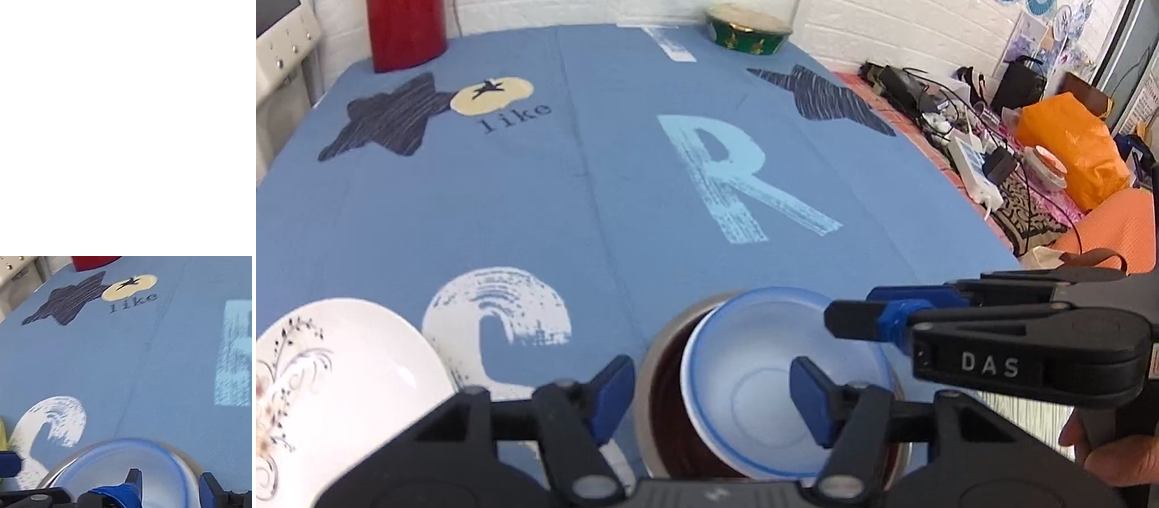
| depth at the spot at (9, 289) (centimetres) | 81.5 |
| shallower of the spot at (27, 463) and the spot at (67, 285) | spot at (27, 463) |
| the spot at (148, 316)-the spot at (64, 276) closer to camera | spot at (148, 316) |
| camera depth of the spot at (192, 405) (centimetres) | 28.5 |
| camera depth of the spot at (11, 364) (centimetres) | 48.0 |
